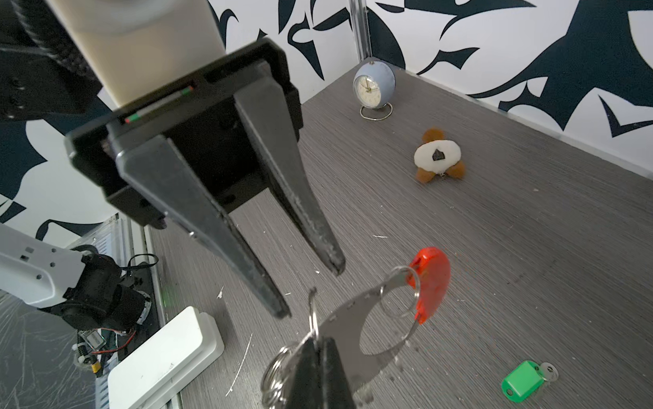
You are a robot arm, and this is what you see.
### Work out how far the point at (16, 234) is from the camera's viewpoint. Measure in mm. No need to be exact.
332 millimeters.

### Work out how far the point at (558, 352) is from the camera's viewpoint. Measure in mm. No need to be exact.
308 millimeters.

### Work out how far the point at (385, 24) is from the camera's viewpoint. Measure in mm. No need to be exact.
683 millimeters.

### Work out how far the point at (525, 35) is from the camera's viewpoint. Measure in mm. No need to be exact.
444 millimeters.

